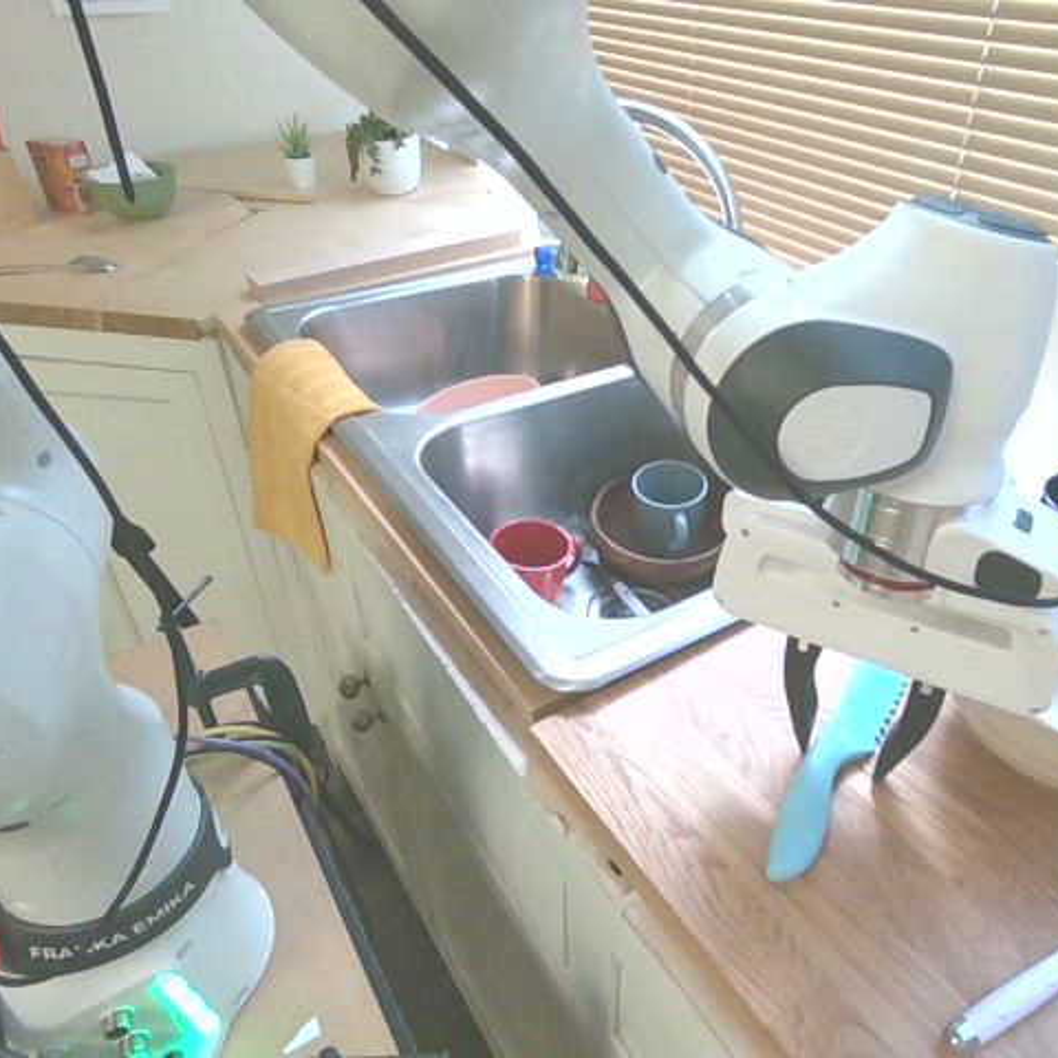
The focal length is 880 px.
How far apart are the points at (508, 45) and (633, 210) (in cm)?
15.4
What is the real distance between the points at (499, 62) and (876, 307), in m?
0.180
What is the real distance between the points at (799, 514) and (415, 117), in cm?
30.1
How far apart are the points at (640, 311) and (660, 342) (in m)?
0.034
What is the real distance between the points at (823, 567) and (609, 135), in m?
0.256
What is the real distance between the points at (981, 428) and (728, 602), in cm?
19.3
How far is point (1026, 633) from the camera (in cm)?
45.0
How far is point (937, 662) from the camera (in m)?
0.485
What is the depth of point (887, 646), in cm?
49.7
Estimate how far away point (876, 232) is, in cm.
38.3
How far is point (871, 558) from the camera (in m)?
0.449
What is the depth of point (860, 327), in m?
0.361
